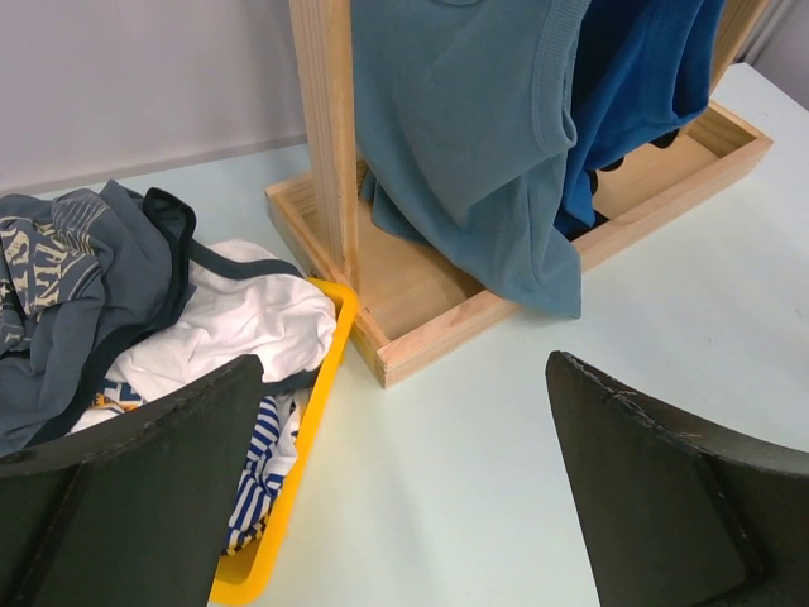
**From the jaws, how far left or right is the yellow basket seen at 243,574 (centimetres)?**
Left 10.4 cm.

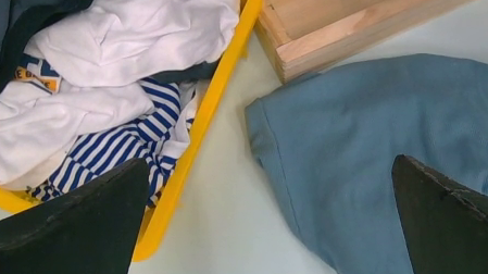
**From the jaws, how far left or right is the yellow basket seen at 13,201 (centimetres)?**
Left 19.3 cm.

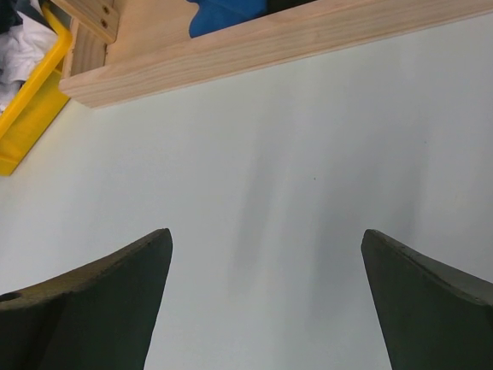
**From the jaws, how far left or right is the wooden rack seen at 112,40 (centimetres)?**
Left 21.6 cm.

